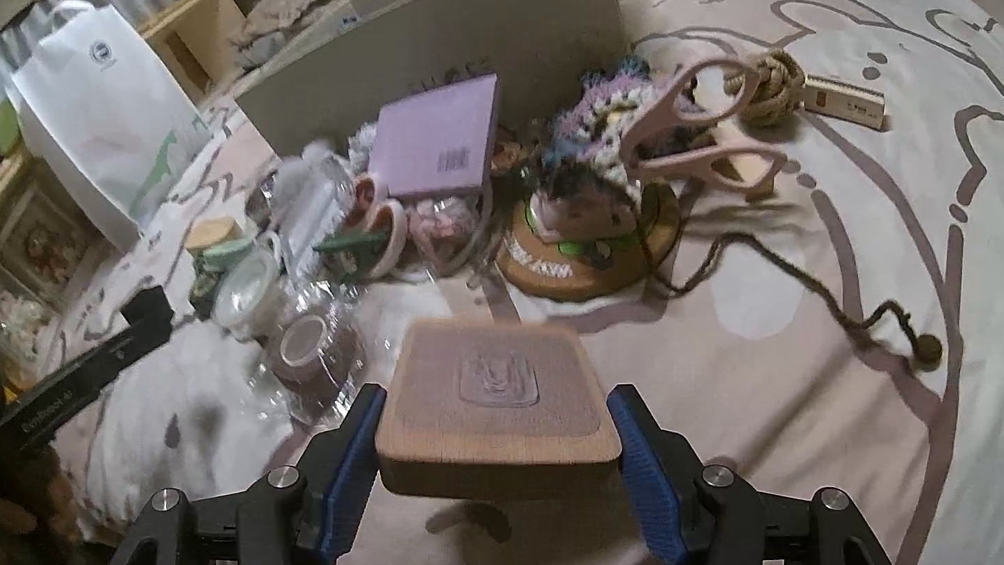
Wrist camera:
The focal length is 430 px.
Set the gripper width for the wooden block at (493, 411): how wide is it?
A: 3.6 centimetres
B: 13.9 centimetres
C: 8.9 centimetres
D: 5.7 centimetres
D: 5.7 centimetres
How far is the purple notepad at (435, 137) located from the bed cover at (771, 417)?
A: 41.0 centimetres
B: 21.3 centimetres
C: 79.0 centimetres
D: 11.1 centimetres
B: 21.3 centimetres
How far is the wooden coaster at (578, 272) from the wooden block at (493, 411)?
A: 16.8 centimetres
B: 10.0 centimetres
B: 10.0 centimetres
